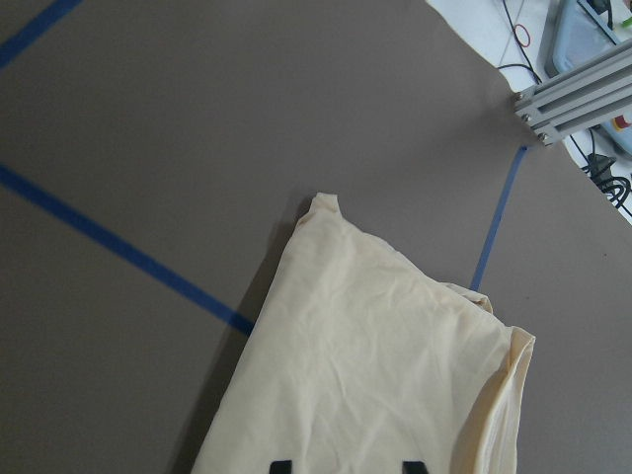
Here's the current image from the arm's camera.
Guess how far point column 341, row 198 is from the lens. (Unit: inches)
roughly 14.8in
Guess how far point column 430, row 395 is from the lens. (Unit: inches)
roughly 14.7in
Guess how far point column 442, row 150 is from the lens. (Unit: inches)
roughly 17.8in
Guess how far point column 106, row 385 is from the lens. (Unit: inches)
roughly 10.3in
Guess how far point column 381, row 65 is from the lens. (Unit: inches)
roughly 16.9in
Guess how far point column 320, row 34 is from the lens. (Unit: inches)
roughly 15.7in
